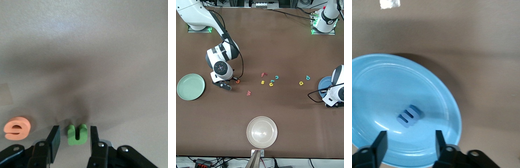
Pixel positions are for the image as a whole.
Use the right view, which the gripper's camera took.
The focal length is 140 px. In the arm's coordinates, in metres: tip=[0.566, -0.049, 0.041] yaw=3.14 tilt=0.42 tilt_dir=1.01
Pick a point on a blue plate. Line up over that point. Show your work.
Blue plate: at (359, 91)
Spot straight below the gripper: (419, 115)
Gap right in the image ≈ -0.094 m
Gap up in the image ≈ 0.032 m
Image right, in the arm's axes = (cos(yaw), sin(yaw)) = (cos(3.14), sin(3.14)) = (-1.000, 0.002)
Image up, in the arm's axes = (-sin(yaw), cos(yaw)) = (-0.002, -1.000)
Move = gap right × image right + gap up × image up = -0.094 × (-1.000, 0.002) + 0.032 × (-0.002, -1.000) = (0.094, -0.032) m
New position = tip + move = (0.566, -0.049) + (0.094, -0.032) = (0.660, -0.081) m
Distance to move = √(0.094² + (-0.032)²) = 0.099 m
Lined up to begin with (within 0.02 m)? 0.099 ≥ 0.02, so no
